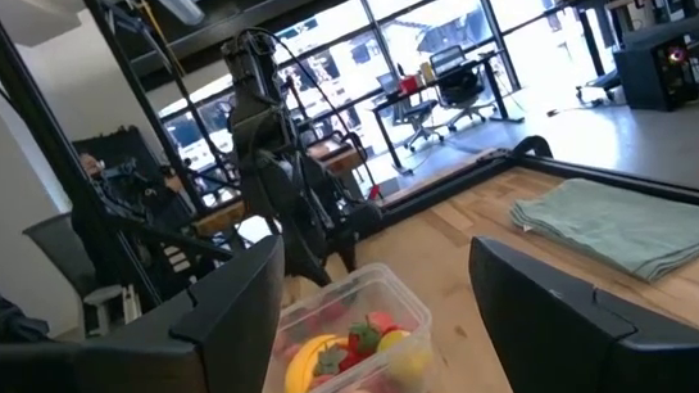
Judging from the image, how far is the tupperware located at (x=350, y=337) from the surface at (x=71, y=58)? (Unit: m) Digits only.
4.072
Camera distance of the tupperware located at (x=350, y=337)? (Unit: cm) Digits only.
42.0
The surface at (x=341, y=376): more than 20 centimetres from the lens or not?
Yes
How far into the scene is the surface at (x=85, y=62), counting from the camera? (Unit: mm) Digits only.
3493
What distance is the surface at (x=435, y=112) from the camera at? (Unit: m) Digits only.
4.252
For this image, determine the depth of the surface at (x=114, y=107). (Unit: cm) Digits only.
357.6
